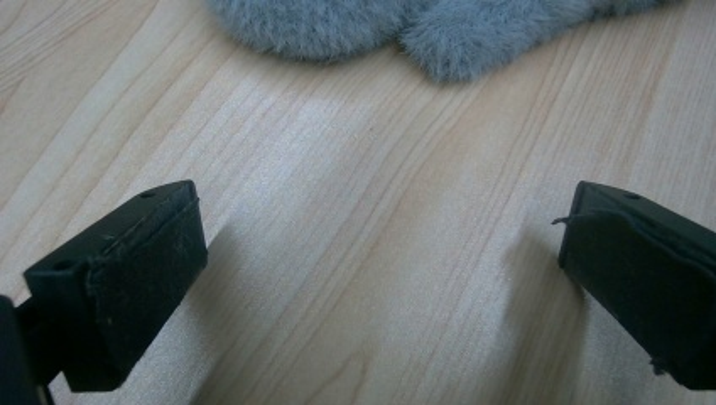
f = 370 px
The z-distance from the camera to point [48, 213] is 3.9 inches.
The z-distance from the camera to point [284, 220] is 3.9 inches.
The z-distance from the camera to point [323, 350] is 3.4 inches.
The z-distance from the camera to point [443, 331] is 3.5 inches.
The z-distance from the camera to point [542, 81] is 4.7 inches.
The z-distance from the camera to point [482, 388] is 3.3 inches.
